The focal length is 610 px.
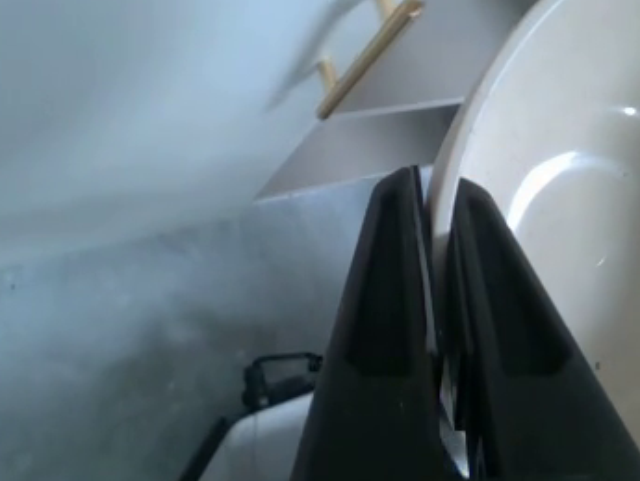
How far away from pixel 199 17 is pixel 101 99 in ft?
0.354

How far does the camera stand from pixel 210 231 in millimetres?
938

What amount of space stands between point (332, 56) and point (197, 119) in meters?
0.123

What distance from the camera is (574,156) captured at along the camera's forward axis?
162mm

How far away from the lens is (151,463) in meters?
0.865

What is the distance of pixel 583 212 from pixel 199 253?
2.626 feet

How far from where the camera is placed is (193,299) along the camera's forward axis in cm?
91.1

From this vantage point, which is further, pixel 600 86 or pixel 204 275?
pixel 204 275

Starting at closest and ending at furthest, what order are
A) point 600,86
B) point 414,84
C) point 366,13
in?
1. point 600,86
2. point 366,13
3. point 414,84

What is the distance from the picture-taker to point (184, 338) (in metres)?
0.899

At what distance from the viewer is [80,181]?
54.3cm

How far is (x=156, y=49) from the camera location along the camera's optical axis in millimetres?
331

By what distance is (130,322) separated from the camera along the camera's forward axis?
2.878 feet

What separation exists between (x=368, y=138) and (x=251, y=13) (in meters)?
0.632

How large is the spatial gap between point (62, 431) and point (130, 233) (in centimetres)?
27.4

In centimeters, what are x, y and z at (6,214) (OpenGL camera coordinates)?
(-28.3, 2.4, -58.1)

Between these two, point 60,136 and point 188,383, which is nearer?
point 60,136

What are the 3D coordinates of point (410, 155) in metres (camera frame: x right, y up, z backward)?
(0.147, 0.137, -0.958)

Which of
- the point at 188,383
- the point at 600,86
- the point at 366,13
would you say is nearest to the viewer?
the point at 600,86

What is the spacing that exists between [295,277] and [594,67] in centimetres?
83.7

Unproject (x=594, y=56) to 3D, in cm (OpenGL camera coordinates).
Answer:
(6.7, 4.5, -14.1)

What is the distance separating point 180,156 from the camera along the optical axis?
0.551 m

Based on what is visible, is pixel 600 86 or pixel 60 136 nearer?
pixel 600 86
